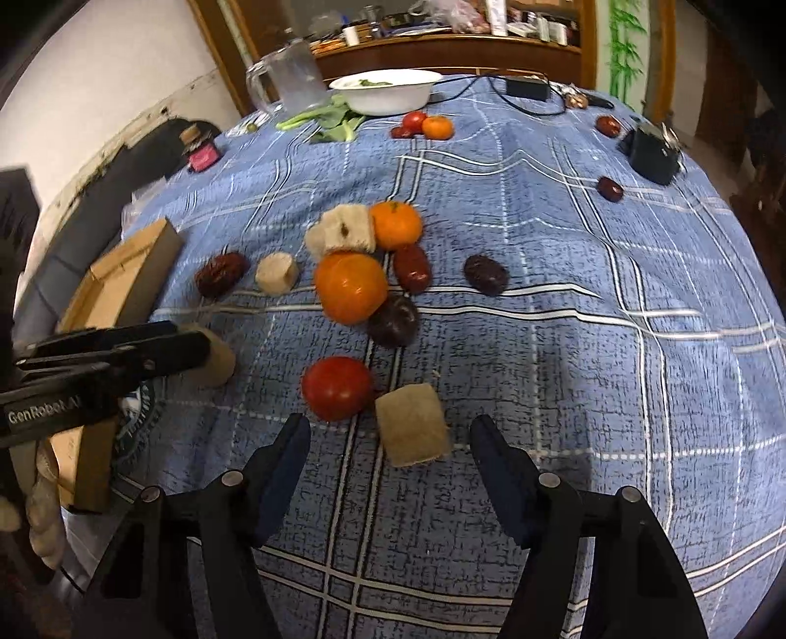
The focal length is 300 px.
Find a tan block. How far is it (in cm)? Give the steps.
Position in the image: (414, 423)
Edges: (379, 434), (444, 416)
Apparent span = √((444 − 379)² + (434 − 416)²) = 67 px
Physical span ≈ 2.7 cm
Distance = focal length × physical span ÷ apparent span = 300 × 2.7 ÷ 67 = 12.1 cm
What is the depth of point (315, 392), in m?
0.13
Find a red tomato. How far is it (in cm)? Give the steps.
Position in the image: (337, 388)
Edges: (307, 405), (368, 368)
Apparent span = √((368 − 307)² + (405 − 368)²) = 71 px
Physical span ≈ 3.2 cm
Distance = focal length × physical span ÷ apparent span = 300 × 3.2 ÷ 71 = 13.5 cm
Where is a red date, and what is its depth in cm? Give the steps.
Position in the image: (411, 268)
Edges: (395, 276), (429, 263)
Apparent span = √((429 − 395)² + (276 − 263)²) = 36 px
Physical span ≈ 2.0 cm
Distance = focal length × physical span ÷ apparent span = 300 × 2.0 ÷ 36 = 16.7 cm
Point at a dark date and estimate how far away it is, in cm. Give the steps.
Position in the image: (393, 320)
Edges: (378, 344), (413, 304)
Apparent span = √((413 − 378)² + (344 − 304)²) = 53 px
Physical span ≈ 2.7 cm
Distance = focal length × physical span ÷ apparent span = 300 × 2.7 ÷ 53 = 15.3 cm
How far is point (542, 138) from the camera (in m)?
0.23
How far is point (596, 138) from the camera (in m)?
0.24
